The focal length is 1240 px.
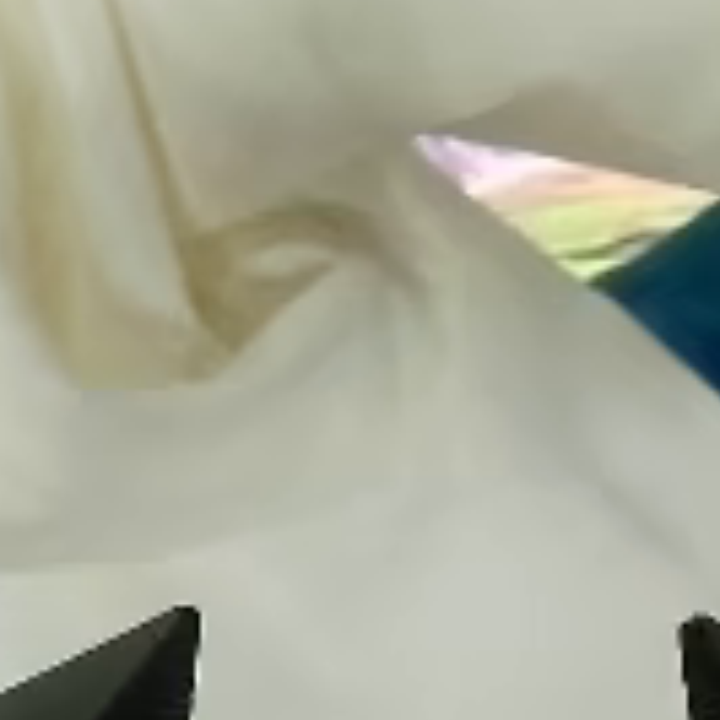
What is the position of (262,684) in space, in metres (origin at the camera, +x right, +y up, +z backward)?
(-0.025, -0.083, -0.310)

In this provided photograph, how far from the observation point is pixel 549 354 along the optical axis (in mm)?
282

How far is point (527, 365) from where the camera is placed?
0.282 meters

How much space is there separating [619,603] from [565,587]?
0.013 meters

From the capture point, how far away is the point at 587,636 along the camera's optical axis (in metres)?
0.284

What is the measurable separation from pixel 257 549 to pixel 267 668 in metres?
0.031

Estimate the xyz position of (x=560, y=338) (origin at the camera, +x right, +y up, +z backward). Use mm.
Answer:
(45, 5, -282)

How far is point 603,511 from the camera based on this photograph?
0.925 feet

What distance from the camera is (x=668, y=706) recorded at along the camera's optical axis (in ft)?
0.916

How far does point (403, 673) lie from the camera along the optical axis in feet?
0.986

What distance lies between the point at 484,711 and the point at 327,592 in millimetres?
48

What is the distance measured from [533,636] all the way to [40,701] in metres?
0.172

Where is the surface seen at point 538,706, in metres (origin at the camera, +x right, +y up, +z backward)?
(0.042, -0.082, -0.289)

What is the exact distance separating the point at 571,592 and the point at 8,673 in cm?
15.9

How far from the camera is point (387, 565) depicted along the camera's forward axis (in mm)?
299

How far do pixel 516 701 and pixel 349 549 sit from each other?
2.13 inches

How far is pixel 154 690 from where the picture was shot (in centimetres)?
14.8

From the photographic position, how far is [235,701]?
31.2 cm
